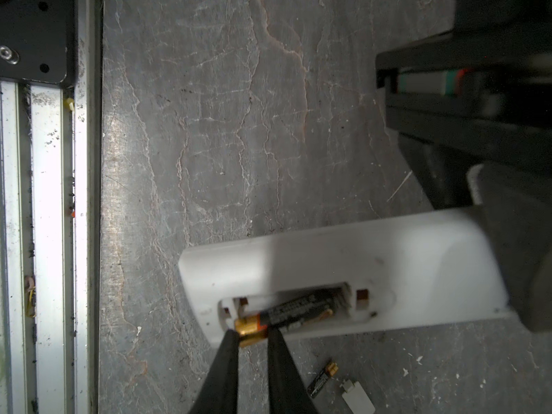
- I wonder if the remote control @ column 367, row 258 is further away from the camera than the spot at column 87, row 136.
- No
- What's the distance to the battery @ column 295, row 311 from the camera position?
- 9.8 centimetres
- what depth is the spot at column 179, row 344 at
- 21.9 centimetres
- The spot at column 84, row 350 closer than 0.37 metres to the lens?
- Yes
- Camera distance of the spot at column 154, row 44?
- 18.7 centimetres
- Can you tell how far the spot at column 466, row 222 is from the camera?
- 8.8 centimetres
